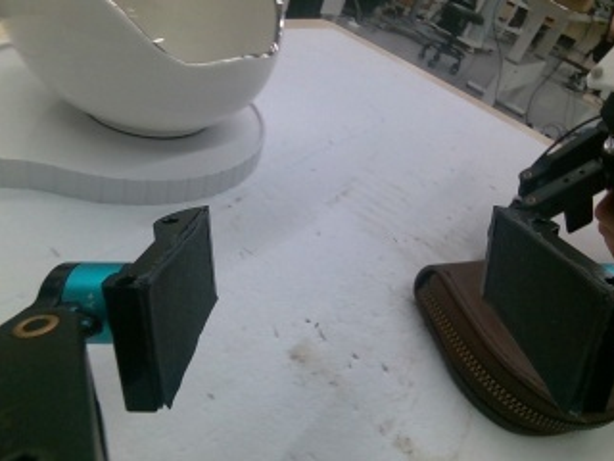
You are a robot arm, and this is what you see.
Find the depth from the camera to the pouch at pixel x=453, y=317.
about 19.1 cm
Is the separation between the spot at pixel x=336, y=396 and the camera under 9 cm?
nope
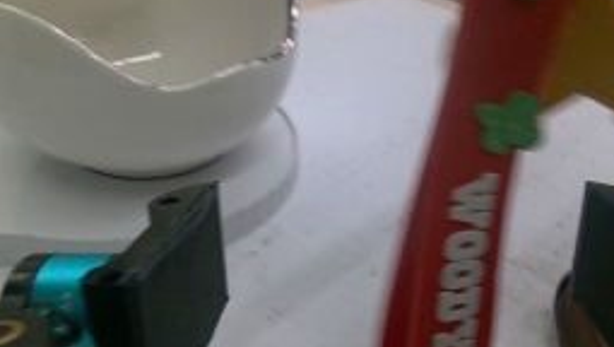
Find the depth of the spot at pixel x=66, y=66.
about 18.3 cm
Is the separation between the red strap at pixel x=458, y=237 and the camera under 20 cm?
yep
